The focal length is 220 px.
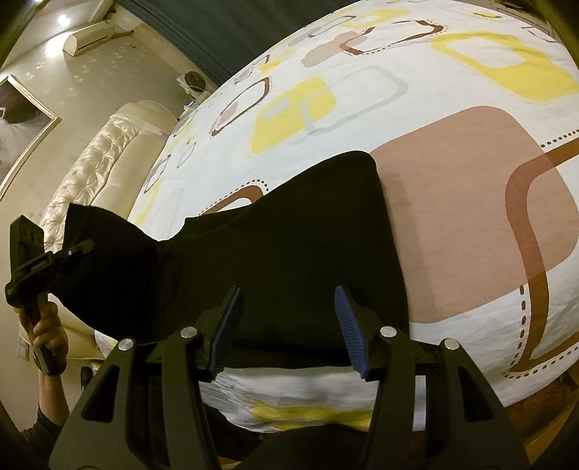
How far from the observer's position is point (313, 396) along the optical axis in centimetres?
13.9

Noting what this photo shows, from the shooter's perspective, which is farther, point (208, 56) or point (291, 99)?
point (208, 56)

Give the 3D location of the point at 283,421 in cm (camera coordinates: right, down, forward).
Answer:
(-0.6, 20.5, 17.6)

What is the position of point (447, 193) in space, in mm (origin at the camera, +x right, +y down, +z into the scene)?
(124, -31, 139)

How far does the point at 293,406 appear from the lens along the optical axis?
0.521 ft

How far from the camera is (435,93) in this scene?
179 millimetres

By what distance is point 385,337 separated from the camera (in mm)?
72

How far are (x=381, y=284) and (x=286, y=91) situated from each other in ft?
1.571

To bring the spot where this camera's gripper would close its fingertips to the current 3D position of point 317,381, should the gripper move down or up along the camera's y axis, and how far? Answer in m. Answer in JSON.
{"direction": "down", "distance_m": 0.076}

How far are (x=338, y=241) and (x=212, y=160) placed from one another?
0.440 metres

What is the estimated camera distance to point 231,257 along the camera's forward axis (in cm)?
21.0

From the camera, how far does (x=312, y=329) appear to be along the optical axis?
137mm

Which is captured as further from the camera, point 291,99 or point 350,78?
point 291,99

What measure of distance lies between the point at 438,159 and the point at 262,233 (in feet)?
0.564

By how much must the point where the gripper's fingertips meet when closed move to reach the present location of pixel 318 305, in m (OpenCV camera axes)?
(0.019, 0.013, 0.015)

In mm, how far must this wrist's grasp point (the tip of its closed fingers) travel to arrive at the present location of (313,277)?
30

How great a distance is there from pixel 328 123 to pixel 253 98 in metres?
0.411

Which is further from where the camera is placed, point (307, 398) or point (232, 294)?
point (307, 398)

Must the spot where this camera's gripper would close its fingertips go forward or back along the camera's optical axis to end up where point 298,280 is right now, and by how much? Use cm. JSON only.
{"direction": "forward", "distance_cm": 3.1}

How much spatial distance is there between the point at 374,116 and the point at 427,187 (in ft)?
0.413

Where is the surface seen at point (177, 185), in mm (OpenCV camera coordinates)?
(-338, -143, 604)

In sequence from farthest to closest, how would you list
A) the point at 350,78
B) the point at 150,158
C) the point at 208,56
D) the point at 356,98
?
the point at 208,56
the point at 150,158
the point at 350,78
the point at 356,98

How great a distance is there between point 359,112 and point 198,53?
3.078 m

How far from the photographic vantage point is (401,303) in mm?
122

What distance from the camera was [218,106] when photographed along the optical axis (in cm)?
87.4

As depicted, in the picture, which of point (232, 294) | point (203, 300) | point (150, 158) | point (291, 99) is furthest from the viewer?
point (150, 158)

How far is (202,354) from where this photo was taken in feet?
0.222
